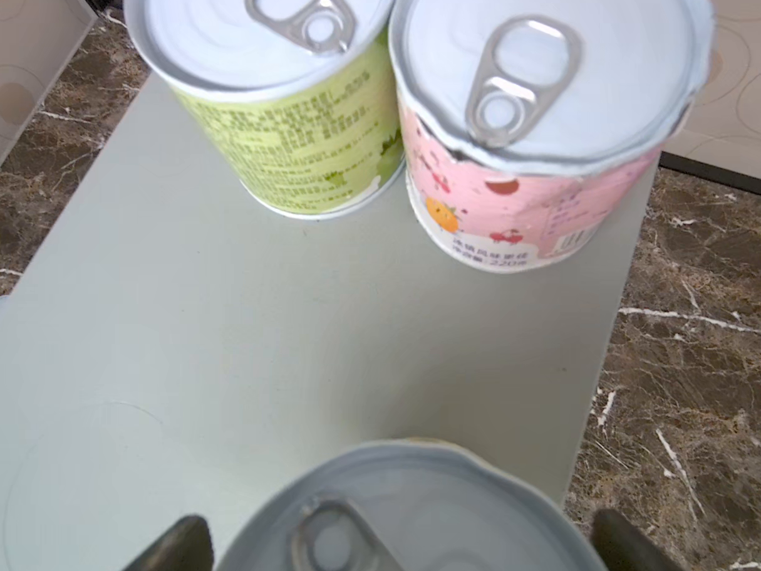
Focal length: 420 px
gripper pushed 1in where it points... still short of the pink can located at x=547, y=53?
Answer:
Yes
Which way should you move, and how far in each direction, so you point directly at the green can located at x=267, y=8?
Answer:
I'd say 1.3in to the left and 4.0in up.
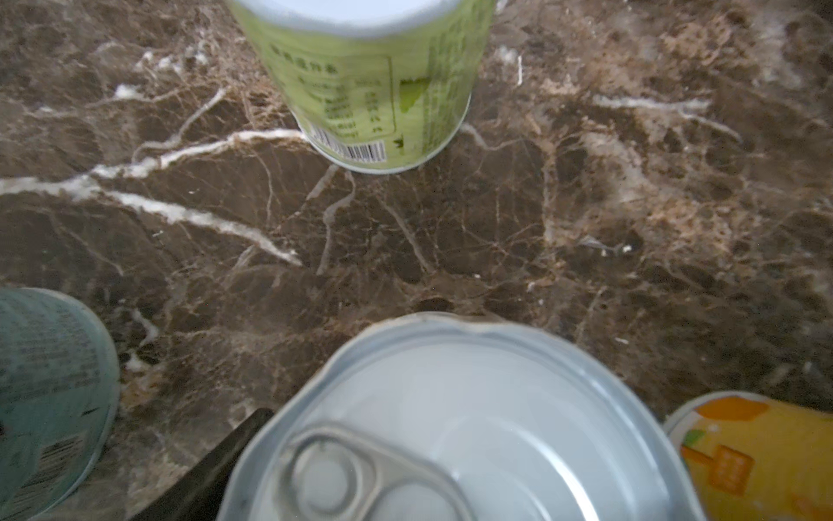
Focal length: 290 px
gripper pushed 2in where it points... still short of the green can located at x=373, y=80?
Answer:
No
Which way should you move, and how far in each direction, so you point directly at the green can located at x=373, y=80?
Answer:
I'd say 0.3in to the left and 3.6in up.
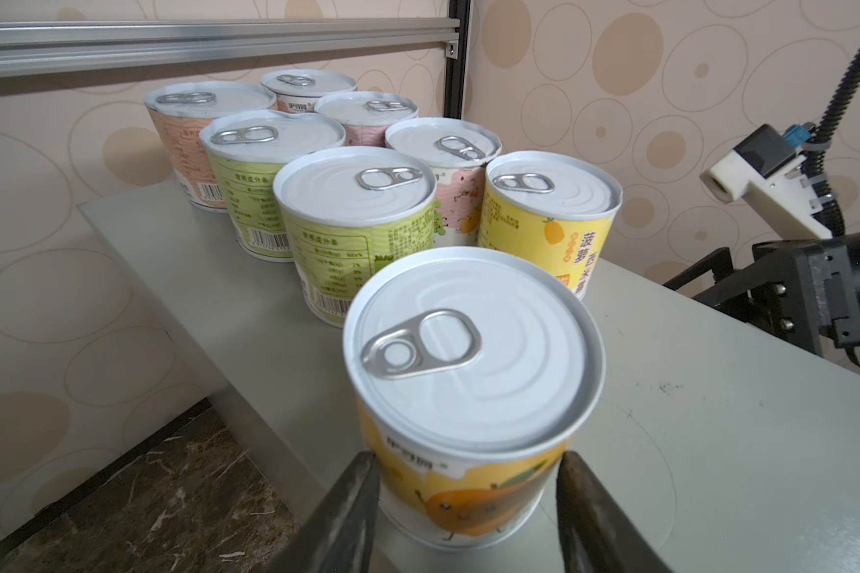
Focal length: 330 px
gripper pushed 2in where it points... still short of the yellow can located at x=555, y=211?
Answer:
Yes
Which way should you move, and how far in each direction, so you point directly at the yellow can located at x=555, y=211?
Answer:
I'd say 1.8in to the right and 1.7in up.
